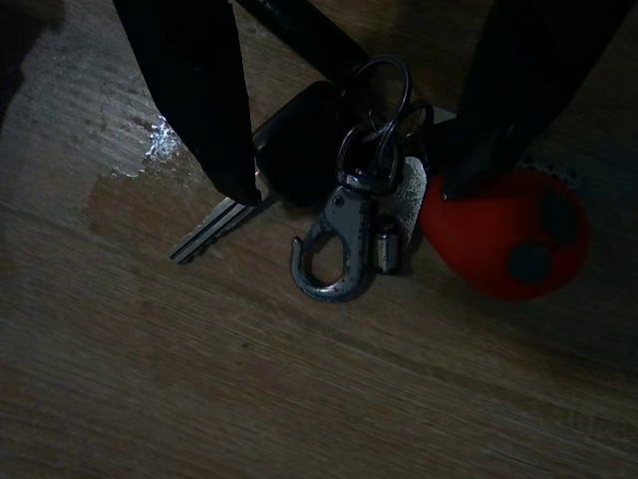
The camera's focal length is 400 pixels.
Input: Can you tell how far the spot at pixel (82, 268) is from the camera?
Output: 13.5 centimeters
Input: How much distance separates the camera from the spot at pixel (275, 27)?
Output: 11.4 centimeters
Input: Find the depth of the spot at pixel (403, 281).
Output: 12.6 centimeters
